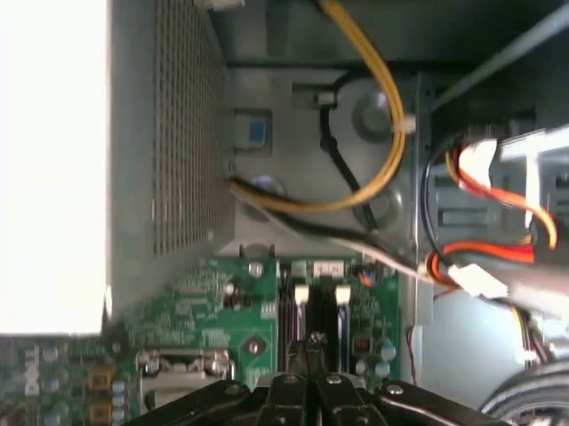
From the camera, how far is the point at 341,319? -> 17.6 cm
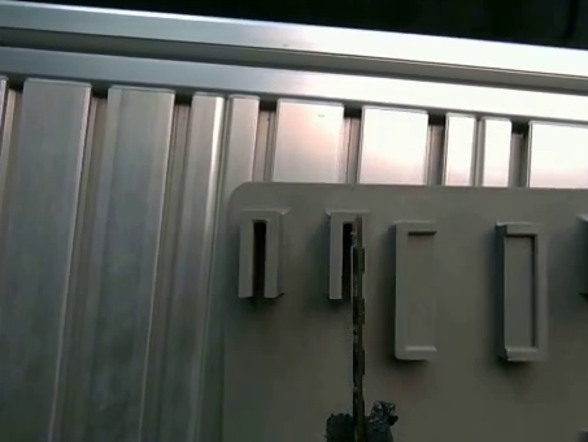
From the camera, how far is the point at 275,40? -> 24.1 cm
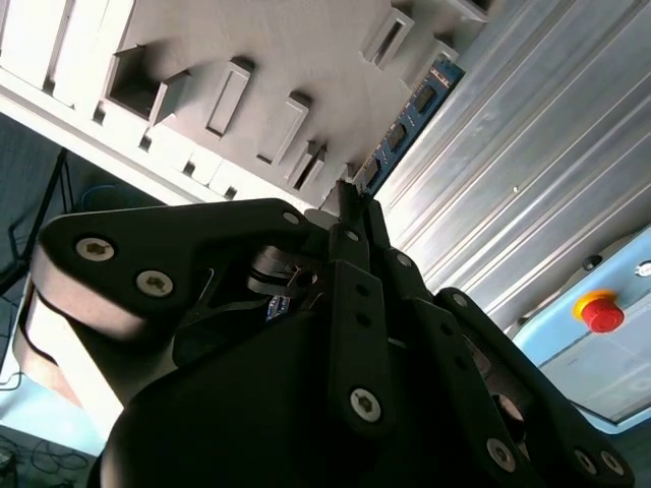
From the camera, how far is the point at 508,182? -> 33.5 cm
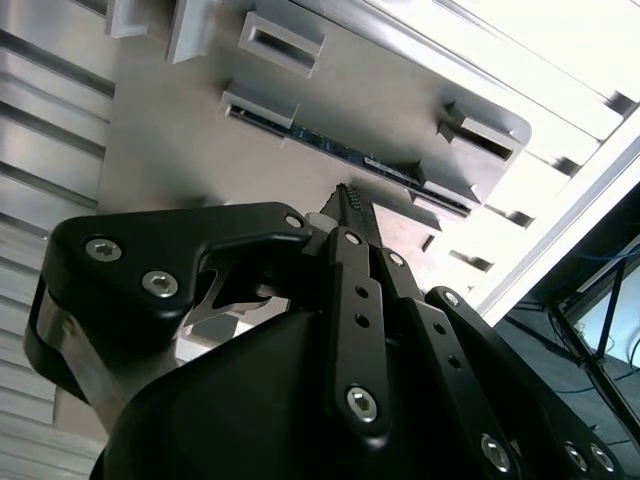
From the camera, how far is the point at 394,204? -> 23.6 cm
